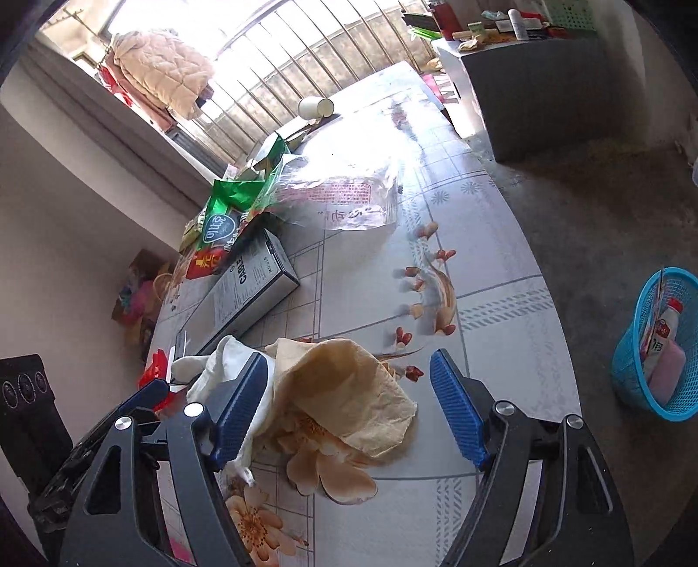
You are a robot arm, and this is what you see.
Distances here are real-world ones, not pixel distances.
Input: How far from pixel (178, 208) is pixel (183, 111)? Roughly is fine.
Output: About 733 millimeters.
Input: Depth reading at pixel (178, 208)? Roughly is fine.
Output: About 1140 millimeters.
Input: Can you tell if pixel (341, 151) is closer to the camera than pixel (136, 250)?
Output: Yes.
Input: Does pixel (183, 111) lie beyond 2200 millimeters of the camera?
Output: No.
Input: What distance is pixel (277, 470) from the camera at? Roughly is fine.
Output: About 154 millimeters.
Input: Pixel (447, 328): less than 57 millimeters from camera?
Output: No.
